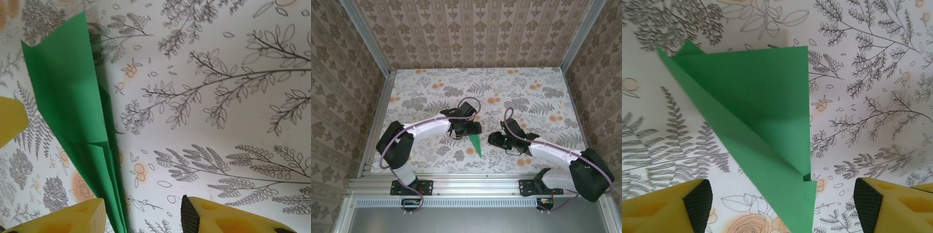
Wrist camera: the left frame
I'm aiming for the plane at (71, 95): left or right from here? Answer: It's left for the plane at (71, 95).
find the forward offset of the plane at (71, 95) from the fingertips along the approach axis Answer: The plane at (71, 95): 104 millimeters.
